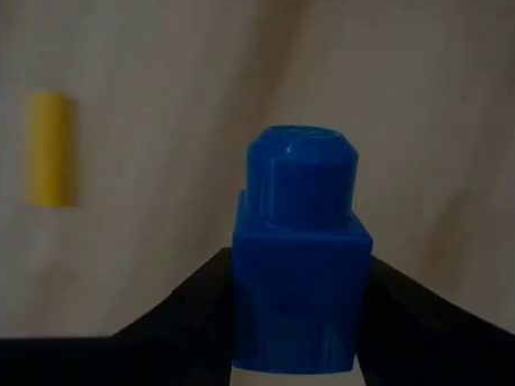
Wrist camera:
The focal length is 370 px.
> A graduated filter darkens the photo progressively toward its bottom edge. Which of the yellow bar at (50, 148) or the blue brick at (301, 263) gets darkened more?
the blue brick
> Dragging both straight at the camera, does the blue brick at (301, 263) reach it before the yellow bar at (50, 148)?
yes
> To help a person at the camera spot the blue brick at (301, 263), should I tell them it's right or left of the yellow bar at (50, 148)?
right
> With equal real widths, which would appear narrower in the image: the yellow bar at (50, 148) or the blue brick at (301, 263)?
the yellow bar
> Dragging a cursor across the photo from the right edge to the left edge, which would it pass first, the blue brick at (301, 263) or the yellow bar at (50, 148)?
the blue brick
